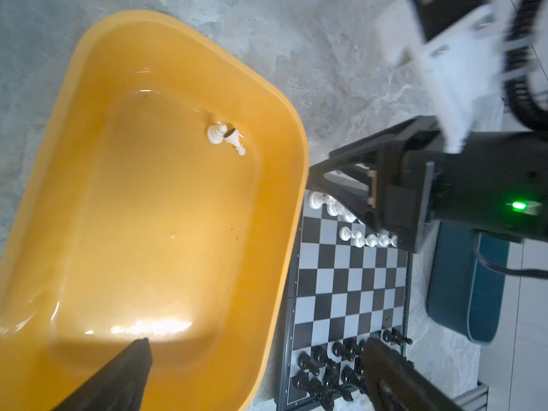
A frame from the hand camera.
Let me know the depth of the spot at <243, 77>. In centimetres, please. About 17cm
Is the spot at <114, 55> at less than 30cm from the camera? Answer yes or no. Yes
How far away does the spot at <362, 22> sit from the point where this was shot (centimetres)? About 35cm
Guess how far the spot at <97, 253> is from the lens. In centimetres, please. About 16cm
Say whether the spot at <451, 22> sits closer to the lens than the spot at <169, 173> does. Answer yes or no. Yes
What distance separates the spot at <485, 71> from the camera (centimetres)? About 14cm
